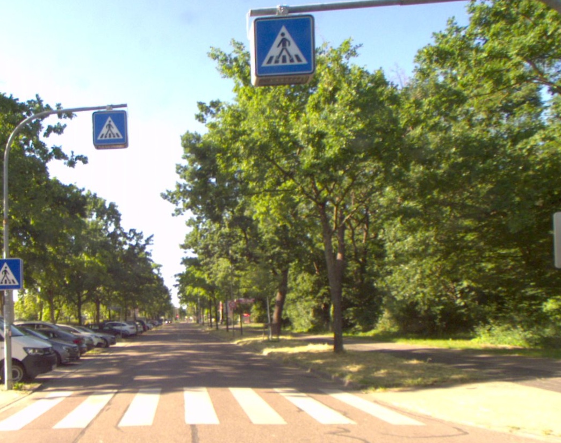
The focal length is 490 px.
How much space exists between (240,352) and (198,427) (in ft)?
57.0

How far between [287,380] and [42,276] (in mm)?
22488

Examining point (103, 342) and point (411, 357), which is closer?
point (411, 357)

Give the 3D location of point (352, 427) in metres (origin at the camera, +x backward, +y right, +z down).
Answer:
(-7.55, 1.08, 3.14)

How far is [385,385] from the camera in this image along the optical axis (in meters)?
11.6

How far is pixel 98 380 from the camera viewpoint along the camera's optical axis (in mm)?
12719

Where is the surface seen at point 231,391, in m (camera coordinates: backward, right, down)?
(-10.86, -1.13, 3.84)

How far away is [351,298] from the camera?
38.8 meters

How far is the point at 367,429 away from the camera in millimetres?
7390

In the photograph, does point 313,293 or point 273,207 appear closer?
point 273,207

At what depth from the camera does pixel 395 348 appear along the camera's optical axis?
22226 millimetres

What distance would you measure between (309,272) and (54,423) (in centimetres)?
3495

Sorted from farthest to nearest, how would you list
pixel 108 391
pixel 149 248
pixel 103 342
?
pixel 149 248
pixel 103 342
pixel 108 391

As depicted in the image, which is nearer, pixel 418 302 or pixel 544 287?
pixel 544 287

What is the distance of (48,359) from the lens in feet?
37.6

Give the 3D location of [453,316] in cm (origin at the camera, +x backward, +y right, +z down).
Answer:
(-3101, 955, 567)

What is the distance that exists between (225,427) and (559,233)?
5.14 metres

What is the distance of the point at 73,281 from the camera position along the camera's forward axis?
146 feet

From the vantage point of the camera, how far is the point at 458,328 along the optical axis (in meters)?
29.4

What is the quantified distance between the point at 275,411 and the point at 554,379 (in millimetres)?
7134

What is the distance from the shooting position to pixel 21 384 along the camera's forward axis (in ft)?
34.9

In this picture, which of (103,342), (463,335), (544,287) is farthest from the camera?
(463,335)

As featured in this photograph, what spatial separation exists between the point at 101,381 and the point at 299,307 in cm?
3498
